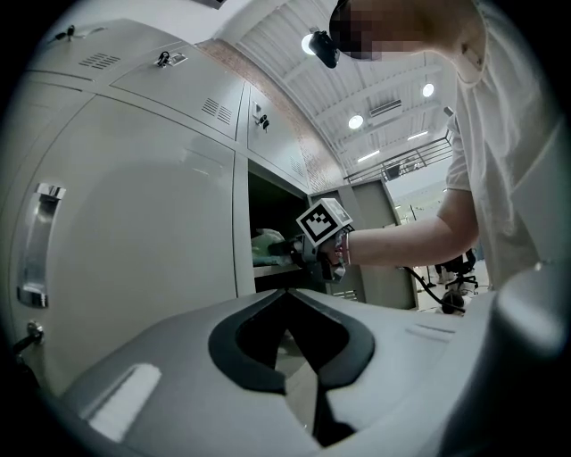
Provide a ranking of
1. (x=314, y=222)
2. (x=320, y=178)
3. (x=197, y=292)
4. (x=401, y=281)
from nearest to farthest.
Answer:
(x=197, y=292) < (x=314, y=222) < (x=401, y=281) < (x=320, y=178)

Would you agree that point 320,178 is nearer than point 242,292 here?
No

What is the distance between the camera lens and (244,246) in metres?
0.189

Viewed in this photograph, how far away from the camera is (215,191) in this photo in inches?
6.93

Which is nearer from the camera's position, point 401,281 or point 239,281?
point 239,281

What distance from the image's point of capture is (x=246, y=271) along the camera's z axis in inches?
7.04

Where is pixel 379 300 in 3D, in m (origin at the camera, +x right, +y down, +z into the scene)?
(0.260, 0.204, 0.302)

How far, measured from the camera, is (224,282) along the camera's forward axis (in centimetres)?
14.8

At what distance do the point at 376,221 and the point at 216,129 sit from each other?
0.461m

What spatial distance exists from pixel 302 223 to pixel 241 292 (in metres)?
0.161

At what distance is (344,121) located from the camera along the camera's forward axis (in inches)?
153.59

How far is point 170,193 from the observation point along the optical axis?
0.125 meters

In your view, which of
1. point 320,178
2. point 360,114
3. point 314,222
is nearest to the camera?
point 314,222

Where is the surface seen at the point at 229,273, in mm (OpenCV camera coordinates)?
(-71, 59, 158)

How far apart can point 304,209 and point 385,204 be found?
26.0cm

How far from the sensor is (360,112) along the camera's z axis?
3.520 metres

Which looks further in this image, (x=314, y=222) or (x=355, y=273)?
(x=355, y=273)

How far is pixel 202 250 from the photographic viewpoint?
140mm

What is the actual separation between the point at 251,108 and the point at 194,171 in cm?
34.1

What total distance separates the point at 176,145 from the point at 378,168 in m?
6.034

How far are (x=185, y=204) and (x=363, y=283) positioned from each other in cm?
42.5

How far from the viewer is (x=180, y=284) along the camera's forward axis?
0.110 meters

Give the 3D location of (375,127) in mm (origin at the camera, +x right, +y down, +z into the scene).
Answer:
(3434, -3851, 3917)
